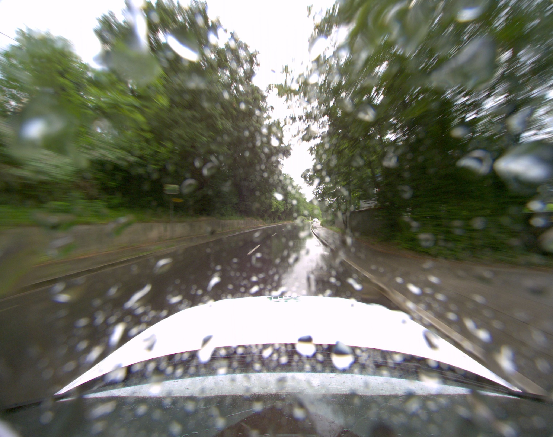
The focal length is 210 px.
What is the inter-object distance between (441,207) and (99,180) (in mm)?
14141

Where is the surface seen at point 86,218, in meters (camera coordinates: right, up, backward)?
(-7.29, -0.04, -7.76)

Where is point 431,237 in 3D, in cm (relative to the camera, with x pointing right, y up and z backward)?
(548, -73, -752)

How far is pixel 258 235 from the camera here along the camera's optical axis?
37.3 metres

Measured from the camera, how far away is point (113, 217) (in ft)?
30.0

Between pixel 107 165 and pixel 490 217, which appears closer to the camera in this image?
pixel 490 217

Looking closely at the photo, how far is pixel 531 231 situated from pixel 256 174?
23901mm

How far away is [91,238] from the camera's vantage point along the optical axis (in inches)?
312

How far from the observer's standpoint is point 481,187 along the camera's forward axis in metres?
6.90

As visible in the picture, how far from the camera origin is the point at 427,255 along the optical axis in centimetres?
751

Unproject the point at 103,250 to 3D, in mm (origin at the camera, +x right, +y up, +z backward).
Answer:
(-7128, -1327, -8336)

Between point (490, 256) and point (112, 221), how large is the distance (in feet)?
47.7

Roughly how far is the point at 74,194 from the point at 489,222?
47.6ft

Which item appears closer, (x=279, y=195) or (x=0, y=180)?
(x=0, y=180)

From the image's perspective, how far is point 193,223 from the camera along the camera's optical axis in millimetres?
16053

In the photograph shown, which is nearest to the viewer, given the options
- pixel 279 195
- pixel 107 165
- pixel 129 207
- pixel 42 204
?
pixel 42 204

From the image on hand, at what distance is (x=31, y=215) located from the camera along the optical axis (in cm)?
626

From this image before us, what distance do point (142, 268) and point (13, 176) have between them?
592 centimetres

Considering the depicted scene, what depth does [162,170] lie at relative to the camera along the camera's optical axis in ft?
39.9

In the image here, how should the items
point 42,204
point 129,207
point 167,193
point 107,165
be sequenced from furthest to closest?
point 167,193, point 129,207, point 107,165, point 42,204

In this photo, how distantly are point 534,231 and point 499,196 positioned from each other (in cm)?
227

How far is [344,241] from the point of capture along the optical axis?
11.6 metres

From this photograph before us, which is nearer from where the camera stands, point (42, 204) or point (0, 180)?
point (0, 180)
